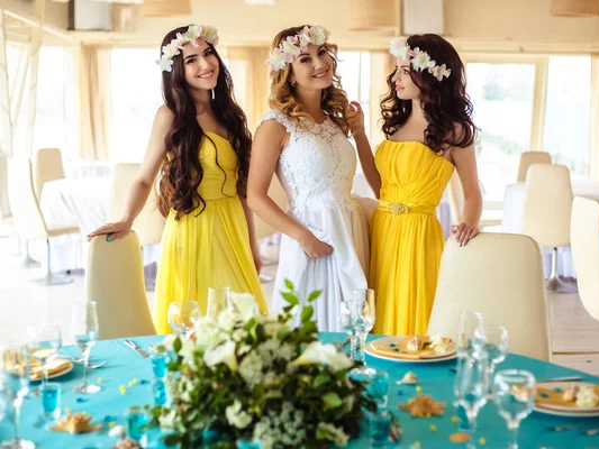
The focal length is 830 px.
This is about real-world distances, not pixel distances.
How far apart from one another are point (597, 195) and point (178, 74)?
4.56 meters

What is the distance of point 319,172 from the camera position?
331 centimetres

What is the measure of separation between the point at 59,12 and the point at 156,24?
55.9 inches

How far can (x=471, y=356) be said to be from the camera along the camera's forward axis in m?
1.82

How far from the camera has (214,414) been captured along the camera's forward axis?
5.06ft

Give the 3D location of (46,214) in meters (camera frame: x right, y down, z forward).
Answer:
(-2.27, -0.09, 7.49)

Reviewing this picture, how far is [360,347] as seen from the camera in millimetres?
2283

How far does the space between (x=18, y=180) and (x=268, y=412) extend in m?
6.03

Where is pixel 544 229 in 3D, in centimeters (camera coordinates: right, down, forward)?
(194, 4, 660)

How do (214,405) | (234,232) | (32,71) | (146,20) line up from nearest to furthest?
1. (214,405)
2. (234,232)
3. (32,71)
4. (146,20)

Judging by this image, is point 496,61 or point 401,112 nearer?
point 401,112

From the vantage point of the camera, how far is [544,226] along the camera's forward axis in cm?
659

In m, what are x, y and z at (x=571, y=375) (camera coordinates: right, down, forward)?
(0.71, 0.39, 2.17)

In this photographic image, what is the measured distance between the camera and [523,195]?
23.3 ft

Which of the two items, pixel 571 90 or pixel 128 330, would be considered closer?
pixel 128 330

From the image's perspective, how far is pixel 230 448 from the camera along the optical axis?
1.52m

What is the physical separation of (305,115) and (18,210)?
4.55 meters

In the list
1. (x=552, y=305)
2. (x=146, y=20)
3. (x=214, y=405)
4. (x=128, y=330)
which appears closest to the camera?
(x=214, y=405)

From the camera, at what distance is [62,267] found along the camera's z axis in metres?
7.74

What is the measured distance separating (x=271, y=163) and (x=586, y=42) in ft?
34.5

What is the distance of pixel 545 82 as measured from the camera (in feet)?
44.9

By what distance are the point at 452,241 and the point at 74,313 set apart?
53.7 inches

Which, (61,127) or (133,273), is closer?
(133,273)
